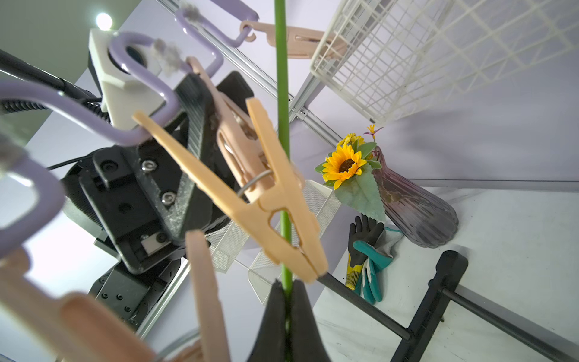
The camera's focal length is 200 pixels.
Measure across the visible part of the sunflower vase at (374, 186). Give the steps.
Physical span ~ 27.7 cm
Opposite edges: (333, 152), (444, 244)
Span in the image = sqrt((444 - 333)**2 + (244 - 152)**2) = 144 px
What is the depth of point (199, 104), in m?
0.080
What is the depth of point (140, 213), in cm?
11.8
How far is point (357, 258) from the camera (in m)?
0.545
